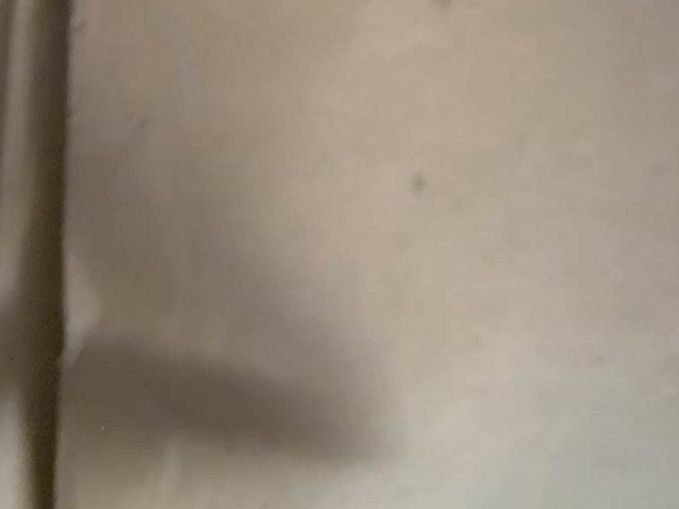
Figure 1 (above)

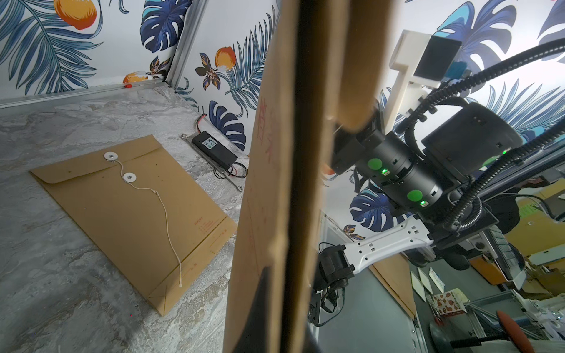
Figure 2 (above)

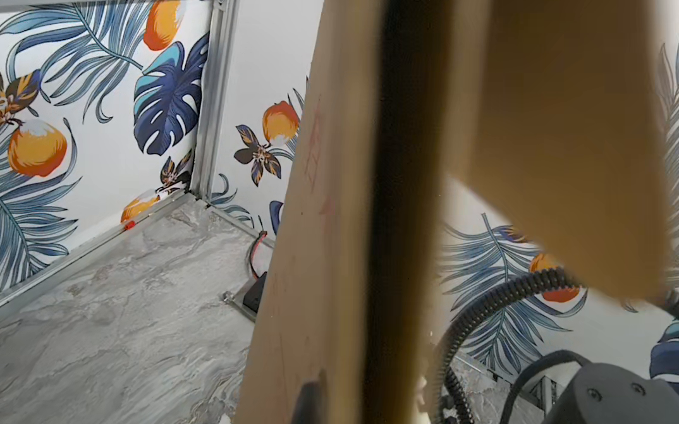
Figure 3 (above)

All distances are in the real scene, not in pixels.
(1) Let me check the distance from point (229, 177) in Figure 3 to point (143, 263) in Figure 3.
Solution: 25.6 cm.
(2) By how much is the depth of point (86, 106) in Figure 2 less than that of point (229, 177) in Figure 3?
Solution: 39.9 cm.
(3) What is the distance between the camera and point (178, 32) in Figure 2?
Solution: 68.1 cm.
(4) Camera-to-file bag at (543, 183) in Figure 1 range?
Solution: 13.6 cm.
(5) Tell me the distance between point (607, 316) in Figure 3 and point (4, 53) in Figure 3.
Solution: 85.9 cm.
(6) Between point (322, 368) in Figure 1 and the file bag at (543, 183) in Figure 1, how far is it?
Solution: 5.8 cm.
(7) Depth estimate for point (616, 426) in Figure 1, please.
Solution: 14.8 cm.
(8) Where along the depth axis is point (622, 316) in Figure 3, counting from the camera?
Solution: 65.7 cm.
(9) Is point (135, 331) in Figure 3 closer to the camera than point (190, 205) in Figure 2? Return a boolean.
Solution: False
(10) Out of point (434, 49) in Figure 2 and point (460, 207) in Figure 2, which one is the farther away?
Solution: Point (460, 207) in Figure 2.
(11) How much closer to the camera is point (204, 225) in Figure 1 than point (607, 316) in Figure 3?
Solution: 55.7 cm.
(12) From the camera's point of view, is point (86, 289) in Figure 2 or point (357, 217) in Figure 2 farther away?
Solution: Point (357, 217) in Figure 2.
